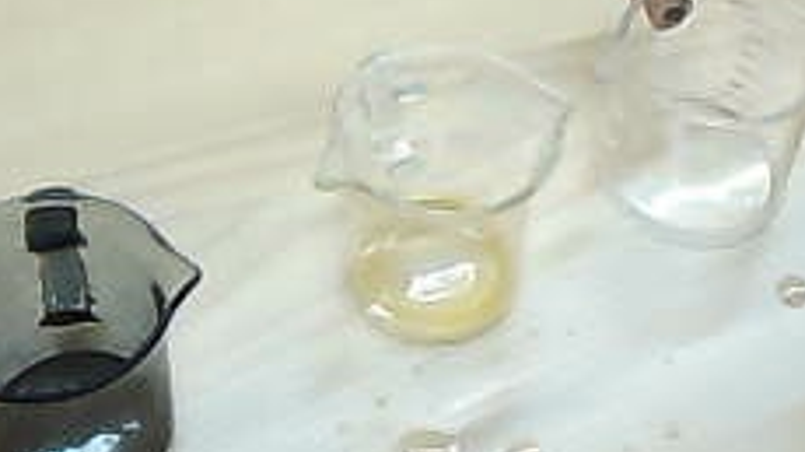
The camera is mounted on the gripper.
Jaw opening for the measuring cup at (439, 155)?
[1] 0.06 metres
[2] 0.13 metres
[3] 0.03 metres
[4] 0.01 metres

[1]

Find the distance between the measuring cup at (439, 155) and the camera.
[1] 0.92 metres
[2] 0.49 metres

[2]

